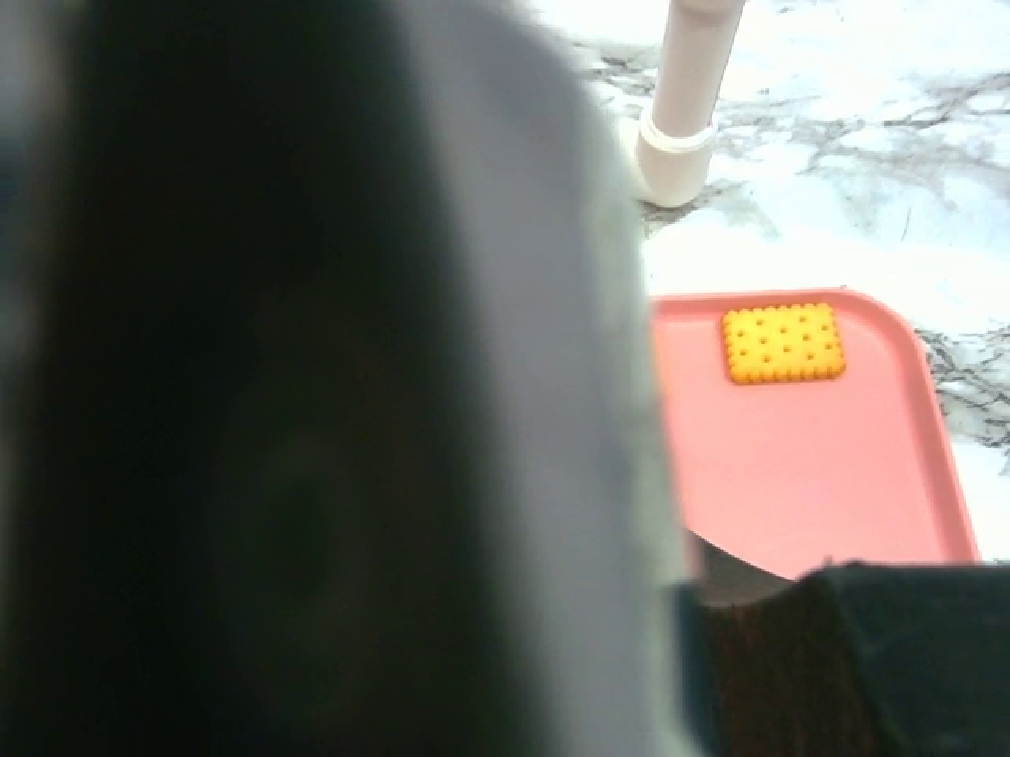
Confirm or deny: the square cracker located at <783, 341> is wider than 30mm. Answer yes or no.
yes
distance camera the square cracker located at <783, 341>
0.262m
